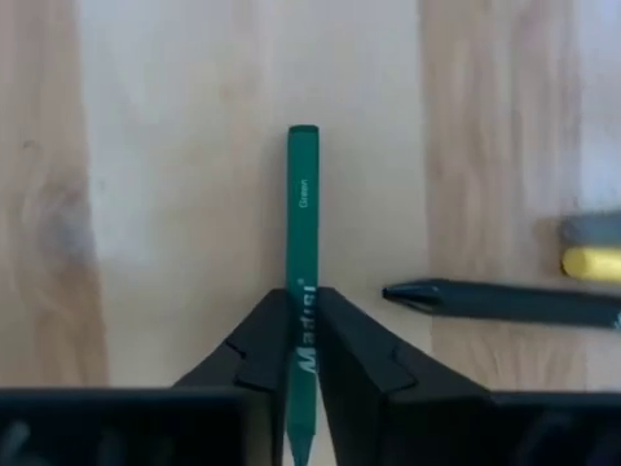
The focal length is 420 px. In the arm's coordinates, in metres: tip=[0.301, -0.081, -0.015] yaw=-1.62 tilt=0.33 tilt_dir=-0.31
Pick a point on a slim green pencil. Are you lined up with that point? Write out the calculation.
Slim green pencil: at (302, 247)
Where the gripper would land: (304, 310)
Gap right in the image ≈ -0.003 m
Gap up in the image ≈ 0.017 m
Image right, in the arm's axes = (cos(yaw), sin(yaw)) = (cos(-1.62), sin(-1.62)) = (-0.049, -0.999)
Image up, in the arm's axes = (-sin(yaw), cos(yaw)) = (0.999, -0.049)
Move = gap right * image right + gap up * image up = -0.003 * (-0.049, -0.999) + 0.017 * (0.999, -0.049) = (0.017, 0.002) m
New position = tip + move = (0.301, -0.081) + (0.017, 0.002) = (0.318, -0.079) m
Distance to move = sqrt(0.017^2 + 0.002^2) = 0.017 m
Lined up (within 0.02 m)? 0.017 < 0.02, so yes
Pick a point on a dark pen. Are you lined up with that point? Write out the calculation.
Dark pen: at (523, 304)
Where the gripper would land: (304, 310)
Gap right in the image ≈ 0.053 m
Gap up in the image ≈ 0.002 m
Image right, in the arm's axes = (cos(yaw), sin(yaw)) = (cos(-1.62), sin(-1.62)) = (-0.049, -0.999)
Image up, in the arm's axes = (-sin(yaw), cos(yaw)) = (0.999, -0.049)
Move = gap right * image right + gap up * image up = 0.053 * (-0.049, -0.999) + 0.002 * (0.999, -0.049) = (-0.001, -0.053) m
New position = tip + move = (0.301, -0.081) + (-0.001, -0.053) = (0.300, -0.134) m
Distance to move = sqrt((-0.001)^2 + (-0.053)^2) = 0.053 m
Lined up (within 0.02 m)? 0.053 >= 0.02, so no
